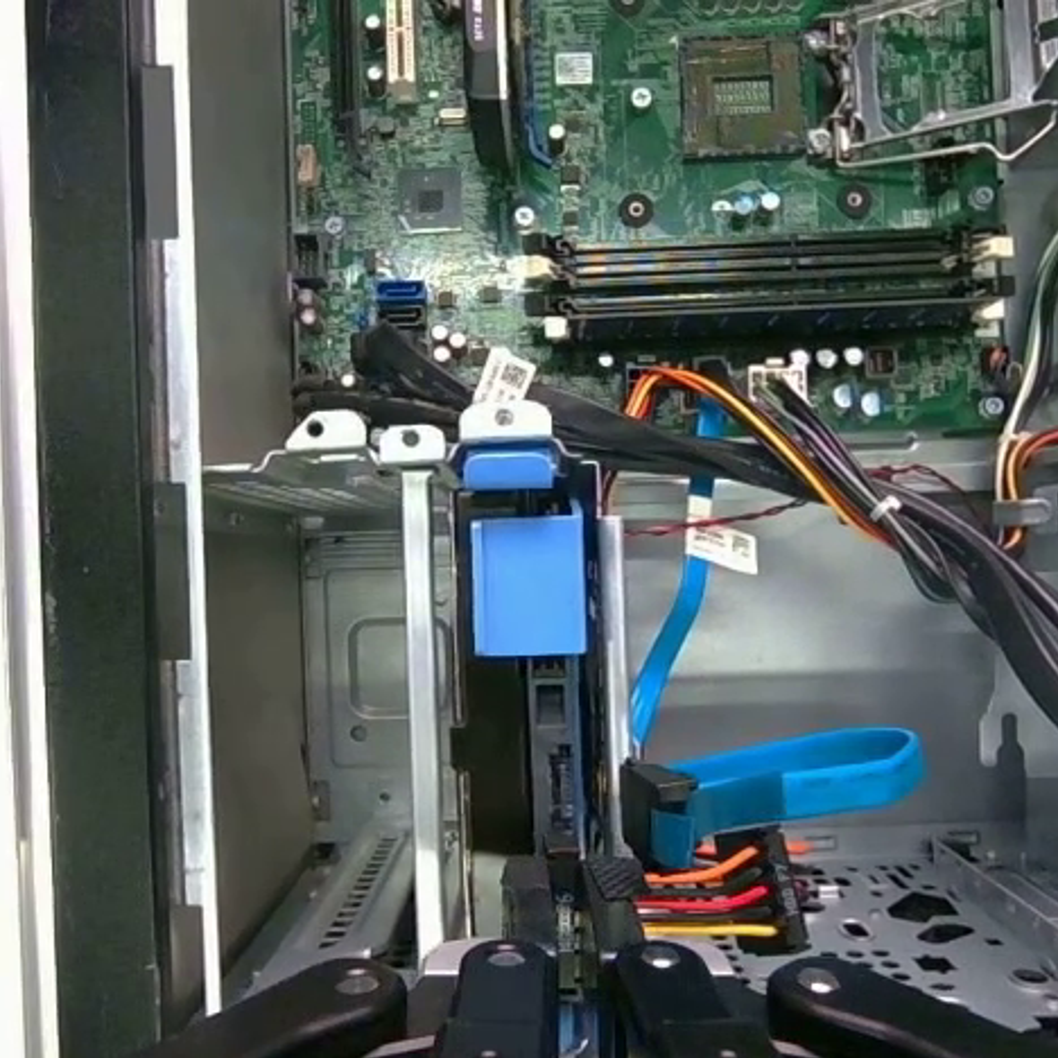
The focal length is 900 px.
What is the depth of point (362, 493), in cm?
24.9
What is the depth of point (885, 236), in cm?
30.3
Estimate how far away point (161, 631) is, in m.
0.161
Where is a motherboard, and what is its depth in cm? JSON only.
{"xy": [602, 191], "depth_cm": 31.3}
